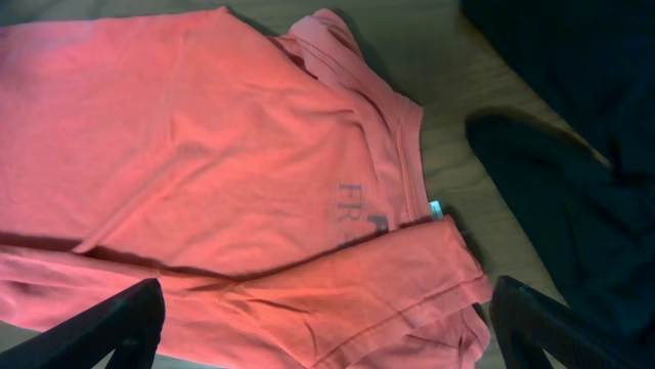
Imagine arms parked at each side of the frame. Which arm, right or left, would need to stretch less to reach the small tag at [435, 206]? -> Right.
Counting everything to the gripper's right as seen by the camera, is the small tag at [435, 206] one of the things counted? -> Yes.
